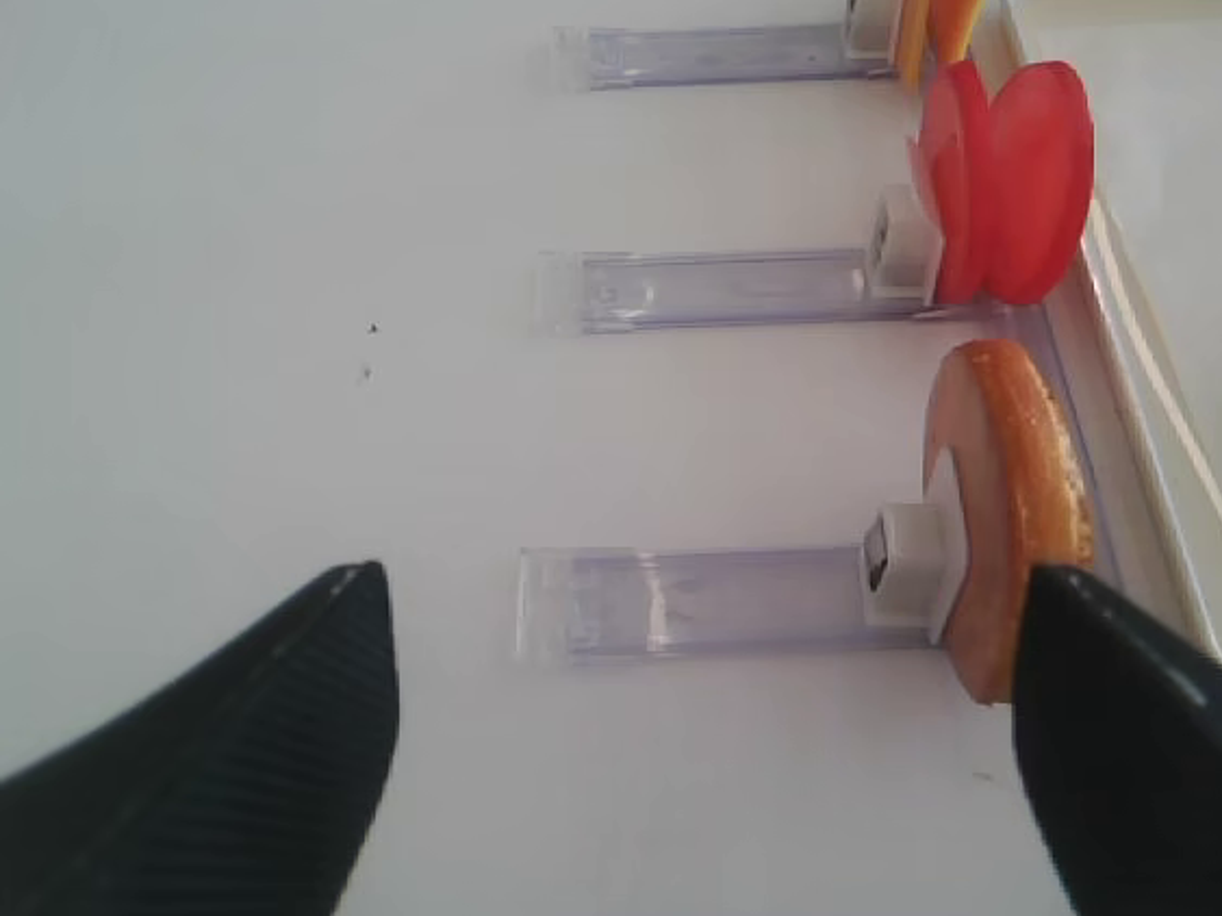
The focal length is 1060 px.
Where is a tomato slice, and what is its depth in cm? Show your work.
Pixel: (1038, 116)
Endpoints: (1037, 301), (1043, 64)
Apparent size = √((1043 − 1037)² + (301 − 64)²) = 237 px
True size ≈ 7.8 cm
Distance = focal length × true size / apparent size = 1060 × 7.8 / 237 = 34.9 cm
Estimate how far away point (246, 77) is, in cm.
47.4
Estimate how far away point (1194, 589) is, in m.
0.32
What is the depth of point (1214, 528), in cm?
34.4
